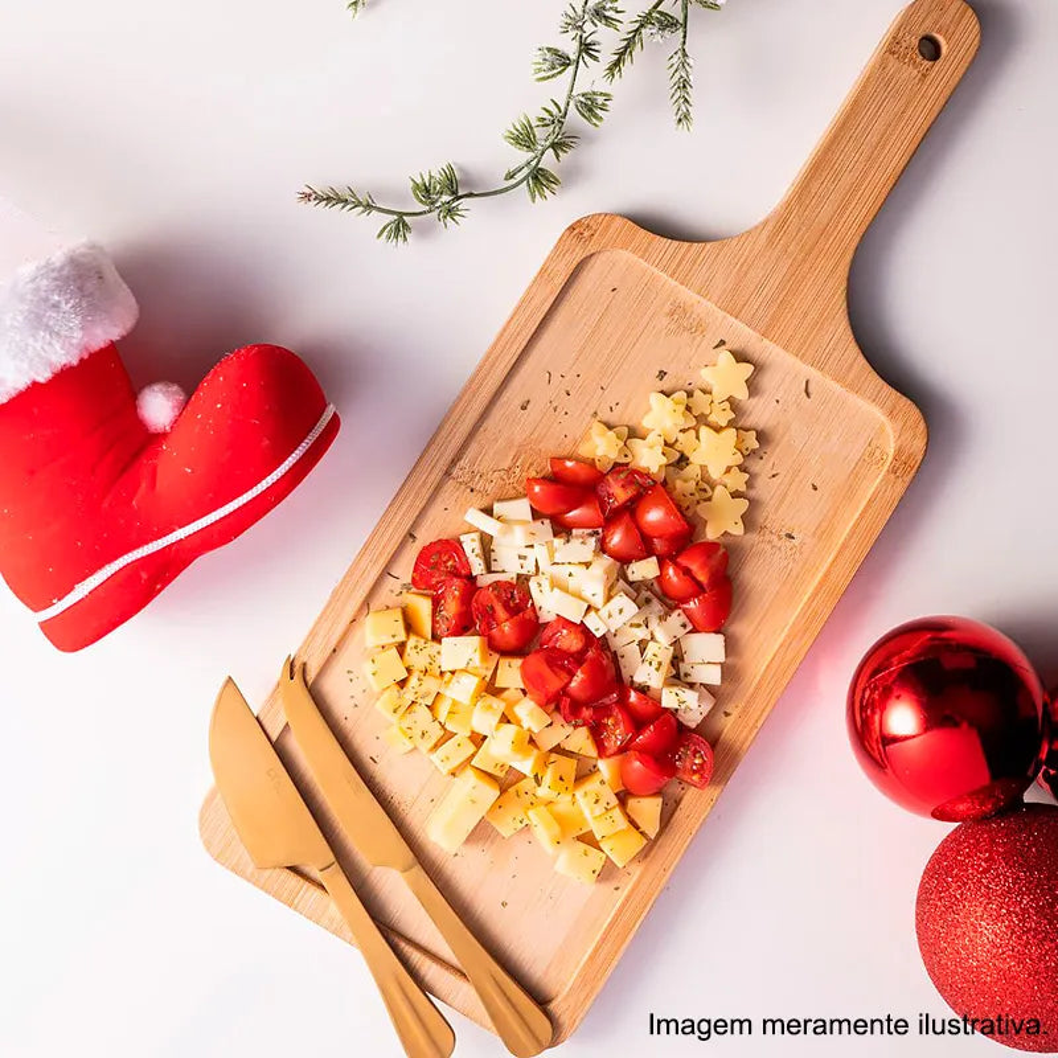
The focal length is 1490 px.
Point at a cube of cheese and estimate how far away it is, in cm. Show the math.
Location: (462, 808)
Opposite edges: (435, 843), (487, 775)
Size in the image = sqrt((487 - 435)^2 + (843 - 775)^2) = 86 px
Physical size ≈ 2.9 cm
Distance = focal length * physical size / size in the image = 1490 * 2.9 / 86 = 50.2 cm
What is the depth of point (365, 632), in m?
0.513
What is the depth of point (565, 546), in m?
0.506
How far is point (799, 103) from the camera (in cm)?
50.7
